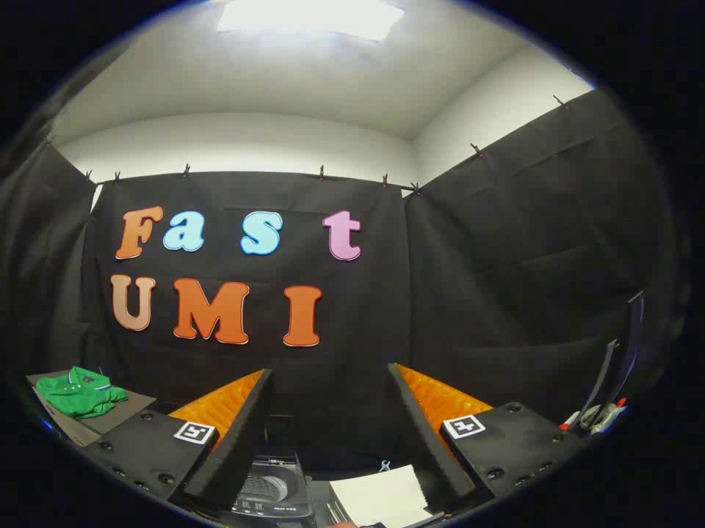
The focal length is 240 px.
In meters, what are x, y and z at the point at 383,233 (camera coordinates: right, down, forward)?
(0.173, -0.192, 1.309)

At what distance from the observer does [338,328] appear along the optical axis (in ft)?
3.595

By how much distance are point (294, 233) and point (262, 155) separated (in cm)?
138.2

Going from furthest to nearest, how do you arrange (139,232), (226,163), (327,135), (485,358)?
(327,135)
(226,163)
(139,232)
(485,358)

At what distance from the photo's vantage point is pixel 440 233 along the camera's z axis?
121.4cm

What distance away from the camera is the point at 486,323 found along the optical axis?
0.841 meters

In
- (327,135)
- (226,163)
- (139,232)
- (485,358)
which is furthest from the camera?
(327,135)

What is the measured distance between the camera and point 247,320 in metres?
1.005

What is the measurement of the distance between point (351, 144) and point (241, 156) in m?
1.173

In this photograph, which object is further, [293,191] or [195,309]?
[293,191]

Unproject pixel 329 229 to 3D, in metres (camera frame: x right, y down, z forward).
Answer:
(-0.118, -0.209, 1.234)

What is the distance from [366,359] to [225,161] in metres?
2.163

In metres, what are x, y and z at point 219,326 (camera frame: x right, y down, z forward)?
(-0.614, 0.333, 0.960)

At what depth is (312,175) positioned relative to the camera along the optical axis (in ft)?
4.430

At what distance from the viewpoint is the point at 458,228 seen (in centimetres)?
109.7

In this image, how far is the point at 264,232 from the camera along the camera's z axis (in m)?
1.144

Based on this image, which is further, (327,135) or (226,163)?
(327,135)

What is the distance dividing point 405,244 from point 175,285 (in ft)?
4.097

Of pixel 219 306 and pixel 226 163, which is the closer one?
pixel 219 306

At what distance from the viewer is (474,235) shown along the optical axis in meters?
0.992

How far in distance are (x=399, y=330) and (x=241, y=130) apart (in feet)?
8.285

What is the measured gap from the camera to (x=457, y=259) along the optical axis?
107.3 cm

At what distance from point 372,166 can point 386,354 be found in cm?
208.4
